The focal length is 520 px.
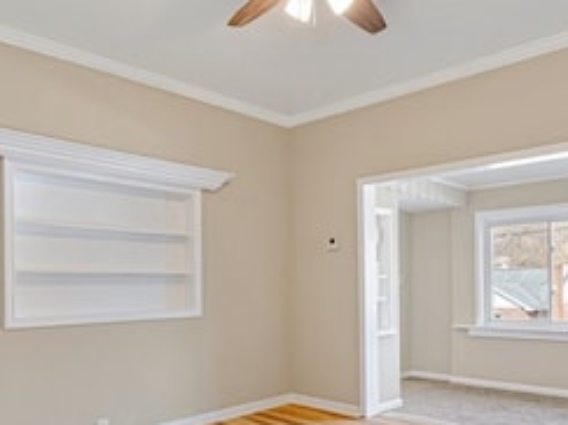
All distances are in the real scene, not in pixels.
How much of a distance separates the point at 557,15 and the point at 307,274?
2880mm

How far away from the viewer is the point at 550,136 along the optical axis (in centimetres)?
342

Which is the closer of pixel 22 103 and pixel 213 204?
pixel 22 103

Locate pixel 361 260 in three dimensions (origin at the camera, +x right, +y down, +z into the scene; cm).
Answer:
(72, 47, 449)

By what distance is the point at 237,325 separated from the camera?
4.60 m

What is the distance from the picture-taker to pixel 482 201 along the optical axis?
6.26m

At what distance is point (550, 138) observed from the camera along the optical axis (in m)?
3.42

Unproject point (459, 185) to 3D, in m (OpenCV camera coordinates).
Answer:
(2.19, -0.26, 6.21)

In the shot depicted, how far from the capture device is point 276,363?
4842 mm

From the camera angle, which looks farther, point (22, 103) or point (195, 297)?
point (195, 297)

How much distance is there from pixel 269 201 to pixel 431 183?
2.07 metres

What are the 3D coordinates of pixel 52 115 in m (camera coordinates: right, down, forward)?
(-1.50, -0.59, 3.78)

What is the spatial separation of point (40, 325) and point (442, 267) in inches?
188

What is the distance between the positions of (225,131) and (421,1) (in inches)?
84.4

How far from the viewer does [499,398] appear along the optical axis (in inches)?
200

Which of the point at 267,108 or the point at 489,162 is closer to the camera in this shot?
the point at 489,162

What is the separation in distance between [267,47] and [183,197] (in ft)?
4.59

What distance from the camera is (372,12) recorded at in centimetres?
276

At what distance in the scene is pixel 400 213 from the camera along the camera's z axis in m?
6.92

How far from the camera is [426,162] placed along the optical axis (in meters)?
4.11

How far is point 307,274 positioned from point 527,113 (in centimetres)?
237
